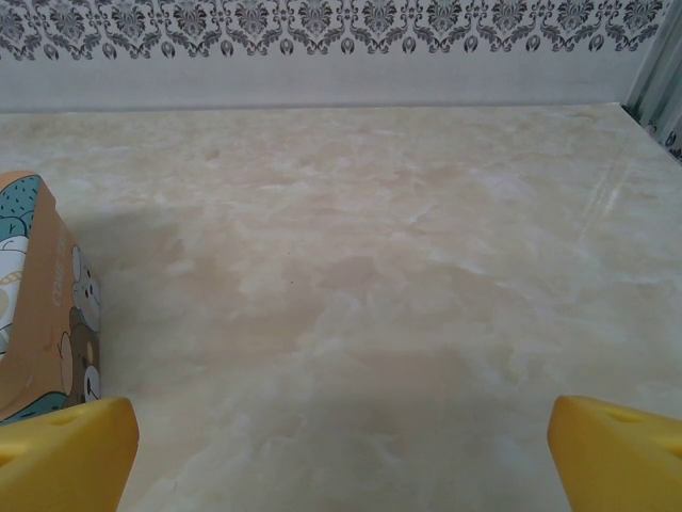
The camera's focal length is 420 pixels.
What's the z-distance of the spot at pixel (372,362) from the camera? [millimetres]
205 millimetres.
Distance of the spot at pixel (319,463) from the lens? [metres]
0.17 metres.
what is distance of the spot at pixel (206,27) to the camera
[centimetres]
40 centimetres.
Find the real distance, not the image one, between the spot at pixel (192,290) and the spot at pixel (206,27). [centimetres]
29 centimetres.
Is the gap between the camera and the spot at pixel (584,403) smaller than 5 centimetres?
No.
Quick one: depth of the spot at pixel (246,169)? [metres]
0.33 metres.
